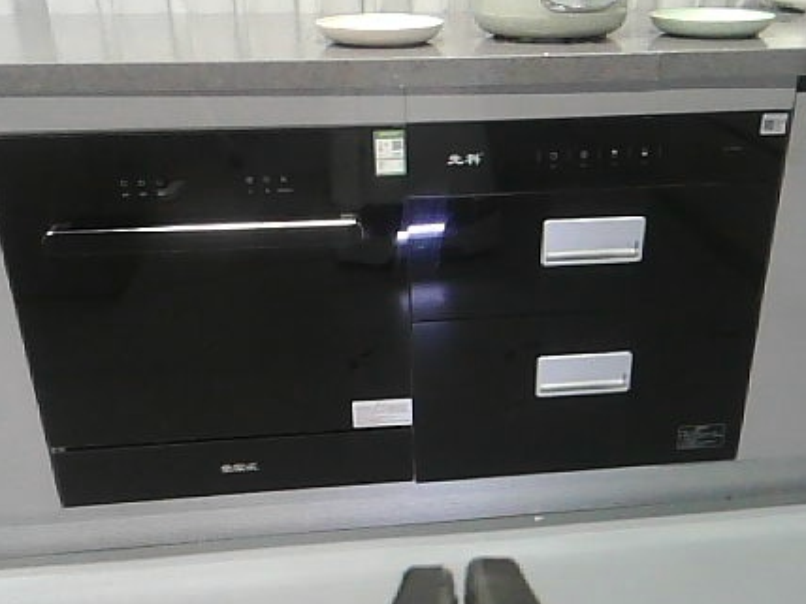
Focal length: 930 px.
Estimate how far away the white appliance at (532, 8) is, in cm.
140.4
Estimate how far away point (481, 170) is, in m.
1.380
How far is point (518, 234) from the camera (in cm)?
143.5
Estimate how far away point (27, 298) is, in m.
1.381
